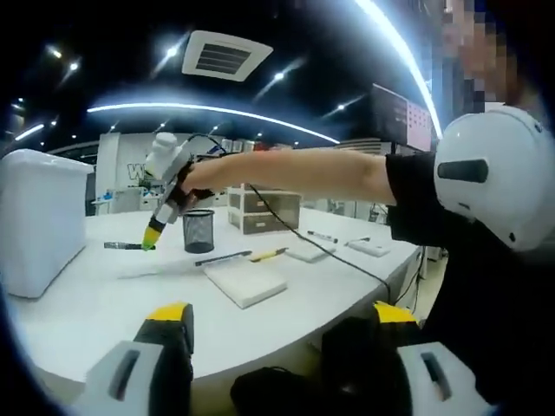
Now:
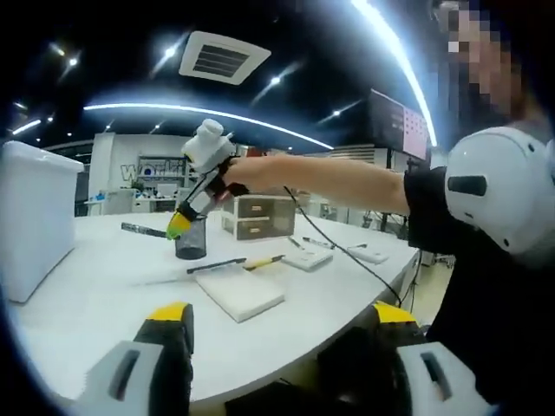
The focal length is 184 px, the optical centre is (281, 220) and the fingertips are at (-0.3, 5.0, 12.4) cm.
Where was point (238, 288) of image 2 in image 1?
[243, 278]
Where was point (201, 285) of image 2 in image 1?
[208, 276]
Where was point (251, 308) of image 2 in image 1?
[255, 296]
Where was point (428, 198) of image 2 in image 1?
[414, 188]
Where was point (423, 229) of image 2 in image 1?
[410, 221]
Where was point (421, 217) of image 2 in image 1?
[408, 208]
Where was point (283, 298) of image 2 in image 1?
[285, 286]
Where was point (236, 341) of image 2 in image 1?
[239, 325]
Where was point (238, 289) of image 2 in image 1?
[243, 279]
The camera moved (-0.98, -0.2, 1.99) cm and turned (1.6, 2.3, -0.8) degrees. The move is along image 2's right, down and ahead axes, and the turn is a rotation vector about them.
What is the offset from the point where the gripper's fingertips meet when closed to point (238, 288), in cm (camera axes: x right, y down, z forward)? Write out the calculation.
In image 1: (243, 278)
Lens distortion: small
With the camera's turn undone = (243, 278) rotated by (-1.6, -2.3, 0.8) degrees = (234, 284)
Shift in x = 234 − 238 = -4 px, too small to triangulate
Depth by eye ≈ 26.2 cm
Right of the camera ≈ -6.6 cm
Down from the camera ≈ 10.4 cm
From the fingertips = (right, down, depth) − fingertips = (-6.6, 10.4, 26.2) − (-0.3, 5.0, 12.4) = (-6.3, 5.4, 13.8) cm
Would the fingertips close on that exact spot? no
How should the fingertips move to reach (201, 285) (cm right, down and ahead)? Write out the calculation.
In image 1: (208, 276)
Lens distortion: too large to triangulate
Depth by eye ≈ 26.7 cm
Right of the camera ≈ -13.0 cm
Down from the camera ≈ 10.7 cm
From the fingertips = (right, down, depth) − fingertips = (-13.0, 10.7, 26.7) − (-0.3, 5.0, 12.4) = (-12.7, 5.7, 14.3) cm
Would the fingertips close on that exact spot? no
